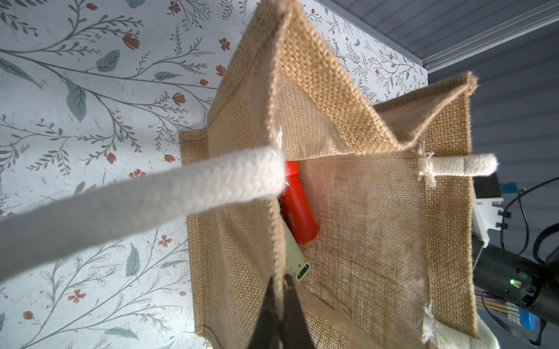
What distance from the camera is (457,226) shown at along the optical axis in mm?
147

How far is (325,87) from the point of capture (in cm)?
8.5

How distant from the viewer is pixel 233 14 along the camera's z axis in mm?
304

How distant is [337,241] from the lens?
237 mm

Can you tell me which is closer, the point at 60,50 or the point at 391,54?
the point at 60,50

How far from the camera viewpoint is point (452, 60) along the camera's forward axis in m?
0.63

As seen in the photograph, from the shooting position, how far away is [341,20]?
440 millimetres

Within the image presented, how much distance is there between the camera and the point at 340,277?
0.23 meters

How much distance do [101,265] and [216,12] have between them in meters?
0.34

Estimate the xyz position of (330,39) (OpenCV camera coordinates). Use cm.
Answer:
(11.1, -27.1, 41.8)

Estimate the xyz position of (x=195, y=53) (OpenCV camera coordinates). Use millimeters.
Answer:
(-116, -157, 272)

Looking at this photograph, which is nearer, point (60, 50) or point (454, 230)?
point (454, 230)

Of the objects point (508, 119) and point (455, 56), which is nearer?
point (508, 119)

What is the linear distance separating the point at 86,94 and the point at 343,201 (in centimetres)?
30.5

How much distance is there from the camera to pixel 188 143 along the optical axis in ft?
0.83

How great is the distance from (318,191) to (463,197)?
14.0 centimetres

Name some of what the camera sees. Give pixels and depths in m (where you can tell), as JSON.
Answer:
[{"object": "white rope handle", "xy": [151, 193]}, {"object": "tote bag", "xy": [378, 226], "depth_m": 0.196}]

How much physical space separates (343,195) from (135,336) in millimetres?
285
